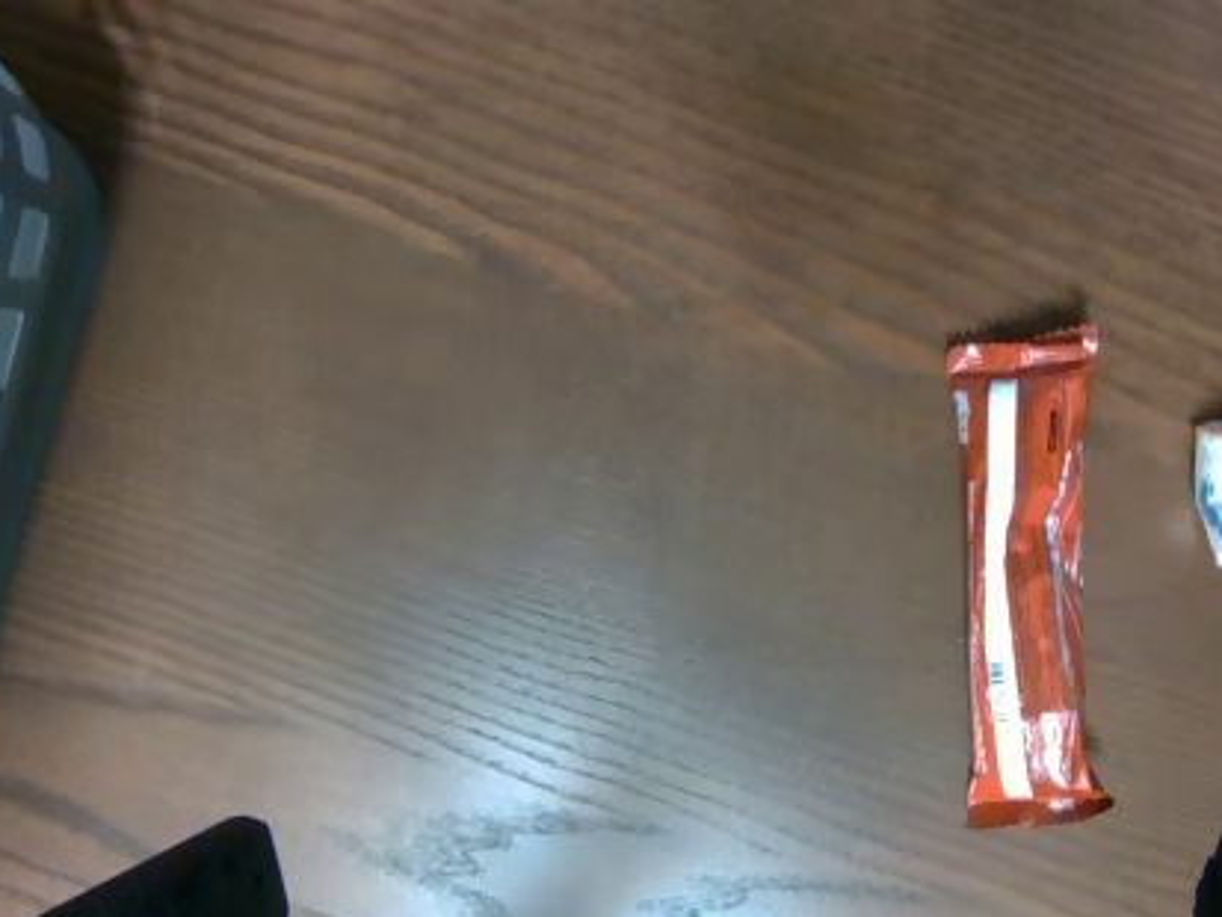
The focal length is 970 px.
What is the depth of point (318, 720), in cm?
35.8
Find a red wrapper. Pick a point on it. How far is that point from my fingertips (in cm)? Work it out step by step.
Where the fingertips would meet: pixel (728, 874), depth ~ 9.5 cm
Red wrapper: pixel (1022, 383), depth ~ 34.2 cm
Ahead = object depth - fingertip depth = 34.2 - 9.5 = 24.7 cm
Right of the fingertips ~ 10.2 cm
Down from the fingertips ~ -8.8 cm
Total distance = sqrt(ahead**2 + right**2 + down**2) = sqrt(24.7**2 + 10.2**2 + (-8.8)**2) = 28.1 cm
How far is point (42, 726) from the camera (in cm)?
35.6
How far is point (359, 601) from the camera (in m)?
0.35
